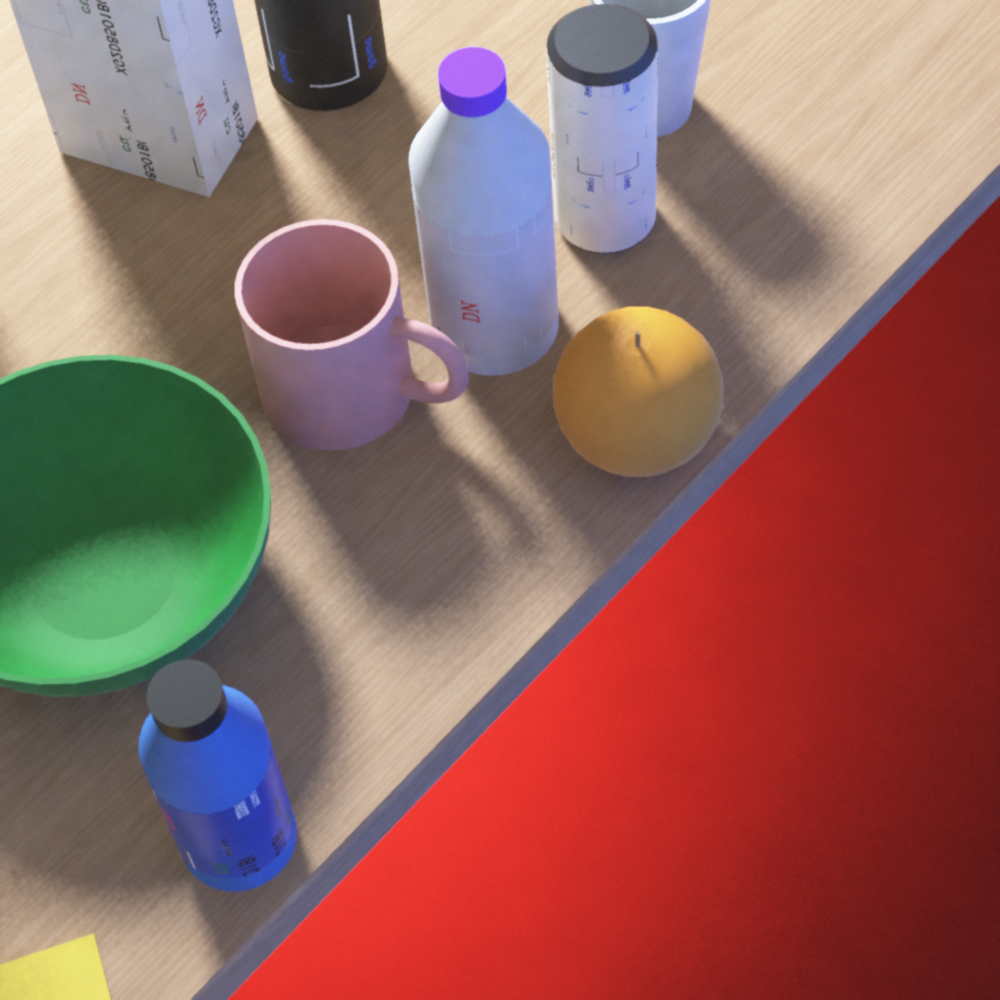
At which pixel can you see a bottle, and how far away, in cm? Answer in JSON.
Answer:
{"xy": [486, 218], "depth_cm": 100.9}

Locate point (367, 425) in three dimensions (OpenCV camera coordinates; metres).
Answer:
(-0.065, -0.037, 1.083)

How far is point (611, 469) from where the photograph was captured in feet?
3.436

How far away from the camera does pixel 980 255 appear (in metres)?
2.003

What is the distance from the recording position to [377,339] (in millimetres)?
1037

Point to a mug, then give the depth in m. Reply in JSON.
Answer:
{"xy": [330, 304], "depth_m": 1.115}

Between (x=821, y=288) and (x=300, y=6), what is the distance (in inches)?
12.02

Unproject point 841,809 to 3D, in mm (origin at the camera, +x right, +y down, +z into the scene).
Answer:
(266, 241, 1721)

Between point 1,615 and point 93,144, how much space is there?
0.935 ft

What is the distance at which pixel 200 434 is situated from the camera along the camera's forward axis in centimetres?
106.4

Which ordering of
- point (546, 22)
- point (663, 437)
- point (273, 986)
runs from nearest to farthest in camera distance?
point (663, 437) → point (546, 22) → point (273, 986)

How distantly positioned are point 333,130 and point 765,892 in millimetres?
755

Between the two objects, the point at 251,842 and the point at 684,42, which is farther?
the point at 684,42

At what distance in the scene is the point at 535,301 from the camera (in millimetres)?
1076

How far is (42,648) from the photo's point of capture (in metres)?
1.035

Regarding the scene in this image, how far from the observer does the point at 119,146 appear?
1.179m

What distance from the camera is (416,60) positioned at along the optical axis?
1231 millimetres

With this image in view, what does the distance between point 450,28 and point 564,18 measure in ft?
0.645

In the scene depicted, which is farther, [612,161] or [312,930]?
[312,930]
